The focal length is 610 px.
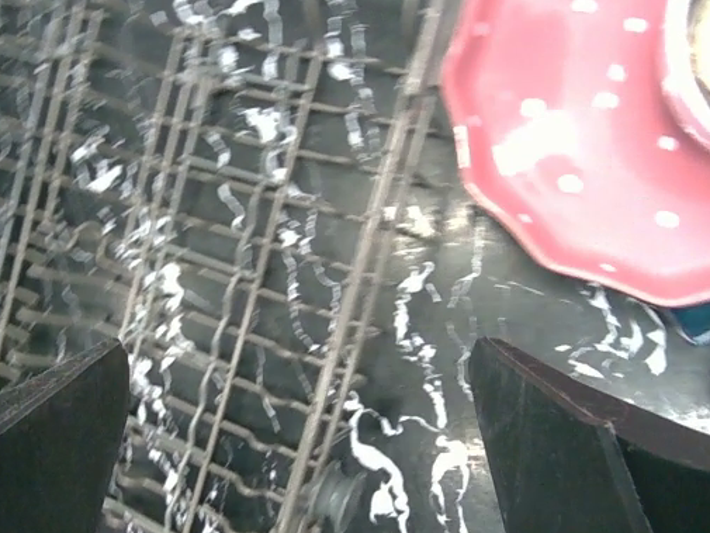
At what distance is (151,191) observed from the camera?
39.8 cm

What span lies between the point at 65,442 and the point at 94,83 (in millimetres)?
369

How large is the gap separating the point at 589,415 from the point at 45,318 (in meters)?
0.411

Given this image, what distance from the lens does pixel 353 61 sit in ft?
1.194

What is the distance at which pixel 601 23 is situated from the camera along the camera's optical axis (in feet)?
0.943

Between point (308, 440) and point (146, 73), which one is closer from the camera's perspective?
point (308, 440)

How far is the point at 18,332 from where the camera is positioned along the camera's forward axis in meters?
0.423

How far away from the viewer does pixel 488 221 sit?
0.342 meters

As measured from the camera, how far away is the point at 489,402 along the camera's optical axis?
0.449ft

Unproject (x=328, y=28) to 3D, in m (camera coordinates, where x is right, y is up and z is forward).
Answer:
(-0.017, 0.143, 0.369)

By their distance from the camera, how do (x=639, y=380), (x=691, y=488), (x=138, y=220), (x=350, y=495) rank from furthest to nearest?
(x=138, y=220), (x=639, y=380), (x=350, y=495), (x=691, y=488)

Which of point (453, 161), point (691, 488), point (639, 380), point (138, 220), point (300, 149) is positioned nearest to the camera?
point (691, 488)

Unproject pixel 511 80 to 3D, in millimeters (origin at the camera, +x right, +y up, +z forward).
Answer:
(73, 87, 292)

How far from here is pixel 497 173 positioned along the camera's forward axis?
290 millimetres

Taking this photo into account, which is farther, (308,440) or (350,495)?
(308,440)

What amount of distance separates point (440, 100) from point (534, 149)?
0.256 feet

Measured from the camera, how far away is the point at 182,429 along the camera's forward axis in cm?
38.7

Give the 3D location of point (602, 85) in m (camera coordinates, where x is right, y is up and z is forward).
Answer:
(0.112, 0.083, 0.287)

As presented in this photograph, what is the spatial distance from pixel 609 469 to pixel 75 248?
0.401 metres

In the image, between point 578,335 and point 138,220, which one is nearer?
point 578,335

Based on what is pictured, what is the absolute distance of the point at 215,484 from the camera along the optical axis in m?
0.380

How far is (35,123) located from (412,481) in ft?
1.164

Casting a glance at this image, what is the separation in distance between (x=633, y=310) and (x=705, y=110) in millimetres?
122
